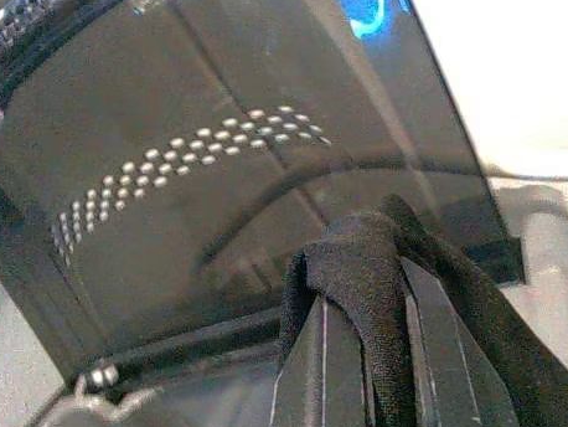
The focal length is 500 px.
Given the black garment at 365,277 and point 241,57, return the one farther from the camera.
point 241,57
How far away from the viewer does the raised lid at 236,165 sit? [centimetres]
34.3 centimetres
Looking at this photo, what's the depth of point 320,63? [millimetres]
272 millimetres
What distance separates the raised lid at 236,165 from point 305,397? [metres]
0.283 metres
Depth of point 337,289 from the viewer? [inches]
3.2 inches
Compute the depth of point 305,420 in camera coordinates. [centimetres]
6.6 centimetres
